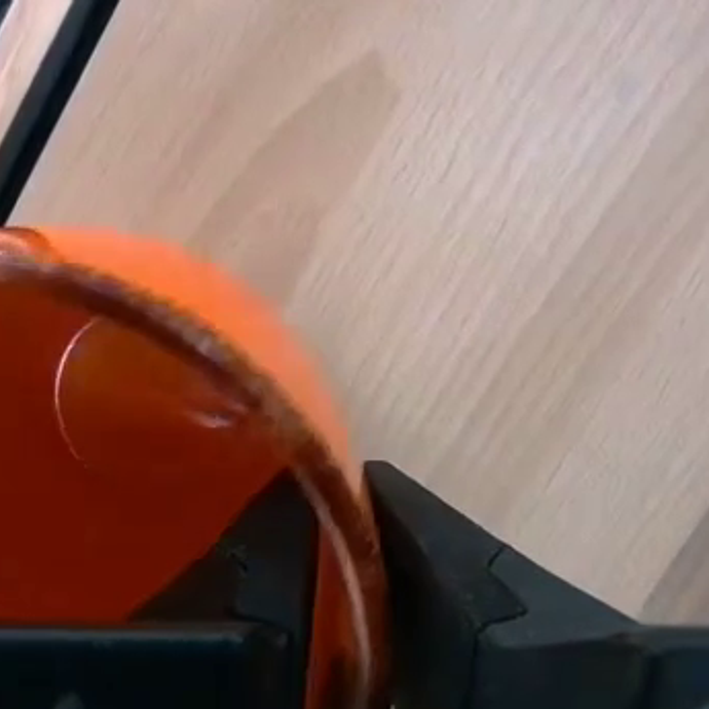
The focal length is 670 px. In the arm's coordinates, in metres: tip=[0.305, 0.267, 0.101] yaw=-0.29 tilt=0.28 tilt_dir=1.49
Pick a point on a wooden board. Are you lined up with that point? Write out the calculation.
Wooden board: pixel (557, 204)
Spot straight below the gripper: (341, 430)
Offset right in the picture ≈ 0.054 m
Offset up in the picture ≈ 0.058 m
Picture right, in the arm's axes = (cos(yaw), sin(yaw)) = (cos(-0.29), sin(-0.29)) = (0.958, -0.286)
Picture up, in the arm's axes = (-sin(yaw), cos(yaw)) = (0.286, 0.958)
Move = offset right * picture right + offset up * picture up = 0.054 * (0.958, -0.286) + 0.058 * (0.286, 0.958) = (0.068, 0.040) m
Goal = tip + move = (0.305, 0.267) + (0.068, 0.040) = (0.373, 0.307) m
Distance to move = sqrt(0.068^2 + 0.040^2) = 0.079 m
Lined up (within 0.02 m)? 0.079 >= 0.02, so no
